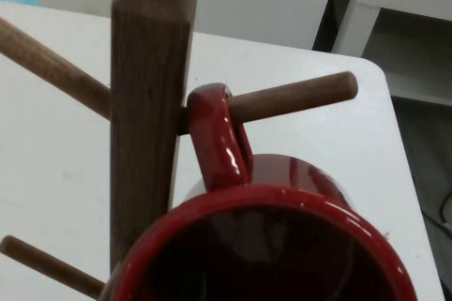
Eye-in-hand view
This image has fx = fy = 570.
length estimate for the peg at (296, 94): 4.1 cm.
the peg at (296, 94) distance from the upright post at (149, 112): 4.7 cm.
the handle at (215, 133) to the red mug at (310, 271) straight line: 9.3 cm.
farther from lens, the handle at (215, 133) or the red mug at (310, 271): The red mug.
